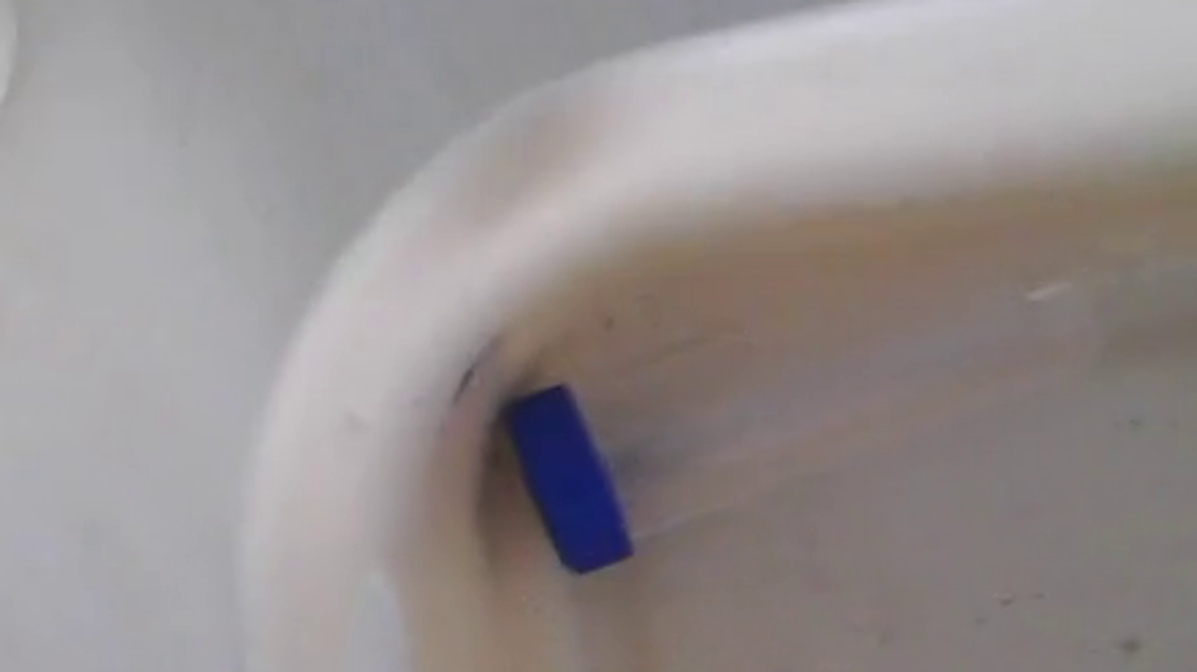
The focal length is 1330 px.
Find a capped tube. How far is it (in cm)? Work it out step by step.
Location: (570, 478)
Edges: (530, 492), (1090, 282)
Apparent size = √((1090 − 530)² + (492 − 282)²) = 598 px
Physical size ≈ 10.9 cm
Distance = focal length × physical size / apparent size = 1330 × 10.9 / 598 = 24.2 cm
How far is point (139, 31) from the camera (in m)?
0.28
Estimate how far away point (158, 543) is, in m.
0.28
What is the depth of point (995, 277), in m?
0.25
